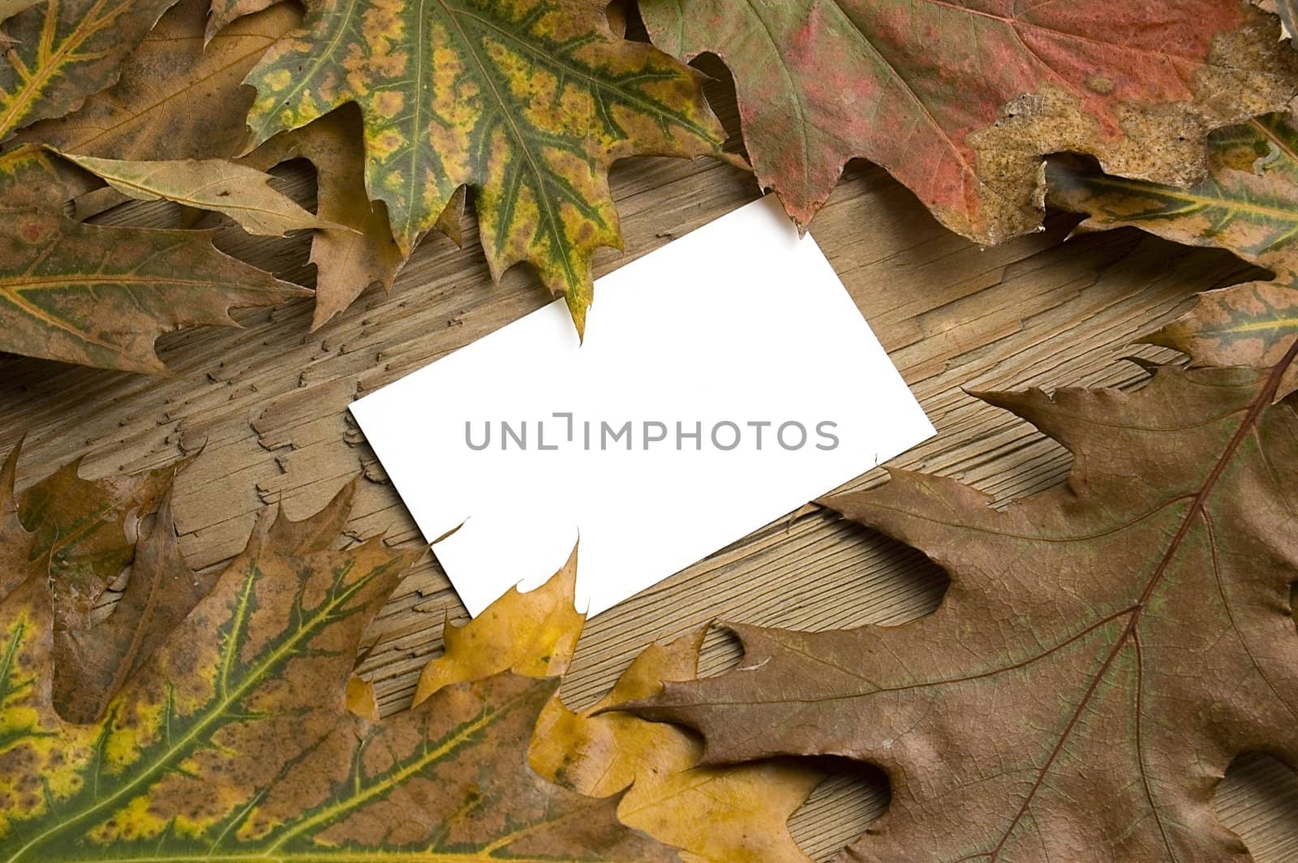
range to the white card at pixel (629,397)	297 millimeters.
the autumn leaf at pixel (207,190) depth	256 millimeters.
depth of the point at (815,349)	301 millimeters.
camera depth of the point at (15,17)	266 millimeters.
depth at the point at (1201,57)	276 millimeters.
